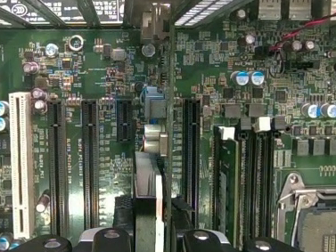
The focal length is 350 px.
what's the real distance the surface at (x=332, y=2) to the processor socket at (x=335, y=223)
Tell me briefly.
approx 14.0 cm

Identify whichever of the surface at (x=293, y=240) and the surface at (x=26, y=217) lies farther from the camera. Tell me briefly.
It would be the surface at (x=293, y=240).

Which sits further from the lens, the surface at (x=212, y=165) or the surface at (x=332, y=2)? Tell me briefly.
the surface at (x=212, y=165)

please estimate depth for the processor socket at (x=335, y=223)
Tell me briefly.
Looks like 24.3 cm.

